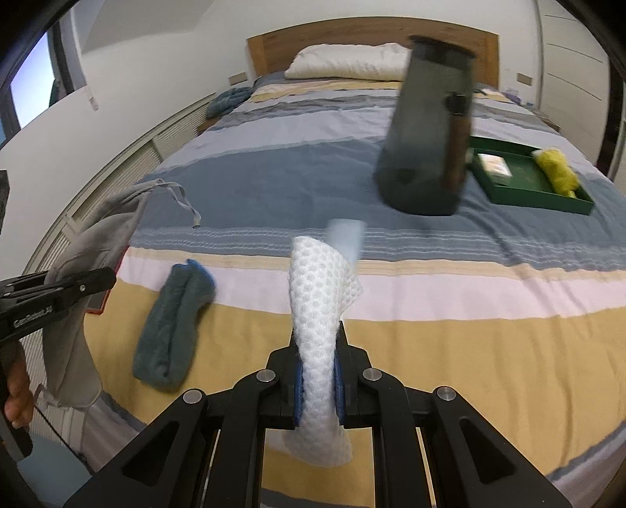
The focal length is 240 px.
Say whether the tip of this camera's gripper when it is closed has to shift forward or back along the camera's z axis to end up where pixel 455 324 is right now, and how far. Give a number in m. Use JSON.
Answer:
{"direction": "forward", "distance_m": 0.090}

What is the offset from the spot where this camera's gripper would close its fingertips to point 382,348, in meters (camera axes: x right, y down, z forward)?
(0.060, 0.046, 0.089)

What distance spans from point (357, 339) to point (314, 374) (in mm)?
141

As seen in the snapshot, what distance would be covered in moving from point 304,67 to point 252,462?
1.515 m

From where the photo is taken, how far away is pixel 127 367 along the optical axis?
0.227 metres

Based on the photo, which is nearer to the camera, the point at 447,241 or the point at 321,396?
the point at 321,396

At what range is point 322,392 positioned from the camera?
93mm

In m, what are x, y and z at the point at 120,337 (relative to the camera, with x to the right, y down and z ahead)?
(-0.281, 0.109, 0.258)

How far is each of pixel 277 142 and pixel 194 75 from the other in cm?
155.9

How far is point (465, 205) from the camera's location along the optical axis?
0.334m

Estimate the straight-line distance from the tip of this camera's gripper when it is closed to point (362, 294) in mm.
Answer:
140

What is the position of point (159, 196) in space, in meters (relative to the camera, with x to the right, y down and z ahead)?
(-0.388, -0.160, 0.505)

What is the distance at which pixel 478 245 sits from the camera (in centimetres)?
28.0

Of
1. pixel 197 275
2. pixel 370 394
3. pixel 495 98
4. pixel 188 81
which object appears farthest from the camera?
pixel 188 81

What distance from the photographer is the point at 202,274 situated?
0.282 metres

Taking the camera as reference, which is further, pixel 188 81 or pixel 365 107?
pixel 188 81

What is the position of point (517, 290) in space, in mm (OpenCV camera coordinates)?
(244, 35, 227)

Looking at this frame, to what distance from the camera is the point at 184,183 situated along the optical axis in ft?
1.722

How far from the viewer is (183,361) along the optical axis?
0.219 metres

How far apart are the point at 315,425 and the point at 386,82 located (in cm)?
140.5

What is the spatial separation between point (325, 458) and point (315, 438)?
0.050 ft

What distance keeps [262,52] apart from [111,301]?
185.9 cm

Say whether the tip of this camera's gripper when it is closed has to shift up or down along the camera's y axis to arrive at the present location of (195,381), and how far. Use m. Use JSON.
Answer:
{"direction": "down", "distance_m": 0.090}

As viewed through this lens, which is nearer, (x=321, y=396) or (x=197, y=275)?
(x=321, y=396)

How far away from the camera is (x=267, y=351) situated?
232mm

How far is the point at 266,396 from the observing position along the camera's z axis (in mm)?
73

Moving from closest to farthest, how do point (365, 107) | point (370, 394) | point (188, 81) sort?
point (370, 394) < point (365, 107) < point (188, 81)
